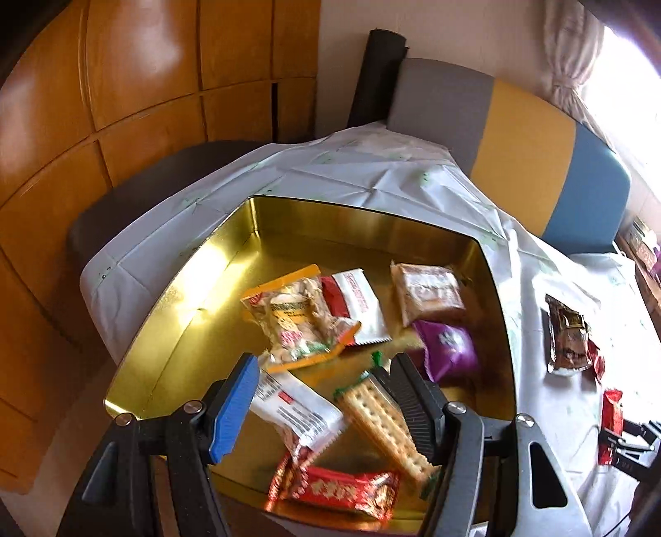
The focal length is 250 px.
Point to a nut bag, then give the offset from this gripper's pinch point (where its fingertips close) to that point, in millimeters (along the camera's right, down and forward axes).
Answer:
(296,320), offset (-23, -8, 73)

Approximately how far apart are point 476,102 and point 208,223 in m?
0.978

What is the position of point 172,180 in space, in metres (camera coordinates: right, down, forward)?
(-0.335, -0.237, 0.452)

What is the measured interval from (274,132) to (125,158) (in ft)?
2.356

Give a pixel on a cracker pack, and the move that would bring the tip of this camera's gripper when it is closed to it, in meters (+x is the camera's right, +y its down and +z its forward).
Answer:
(386, 417), offset (0.042, 0.052, 0.021)

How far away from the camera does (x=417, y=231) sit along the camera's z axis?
267mm

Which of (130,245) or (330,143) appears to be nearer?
(130,245)

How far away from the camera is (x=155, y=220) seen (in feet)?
1.117

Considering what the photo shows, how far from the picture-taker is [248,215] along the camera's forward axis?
287mm

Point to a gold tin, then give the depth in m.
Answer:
[231,231], 0.264 m

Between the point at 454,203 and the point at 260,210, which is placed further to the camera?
the point at 454,203

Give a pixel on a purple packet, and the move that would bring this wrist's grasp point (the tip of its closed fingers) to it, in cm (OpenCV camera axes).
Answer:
(450,345), offset (9.5, 0.9, 4.1)

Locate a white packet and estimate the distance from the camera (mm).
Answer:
(298, 409), 158 mm

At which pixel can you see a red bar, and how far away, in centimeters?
[343,490], 12.0 centimeters

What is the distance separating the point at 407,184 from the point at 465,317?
300 mm

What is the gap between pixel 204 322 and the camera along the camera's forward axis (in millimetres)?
222

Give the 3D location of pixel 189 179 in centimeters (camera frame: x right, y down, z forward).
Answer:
(-28.5, -22.7, 44.5)

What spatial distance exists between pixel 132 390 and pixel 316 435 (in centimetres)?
14.5

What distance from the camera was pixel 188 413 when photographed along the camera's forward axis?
6.8cm

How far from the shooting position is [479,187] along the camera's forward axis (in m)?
0.789

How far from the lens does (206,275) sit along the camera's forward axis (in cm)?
23.7

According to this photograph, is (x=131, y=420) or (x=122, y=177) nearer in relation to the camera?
(x=131, y=420)

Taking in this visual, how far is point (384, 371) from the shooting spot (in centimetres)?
17.1
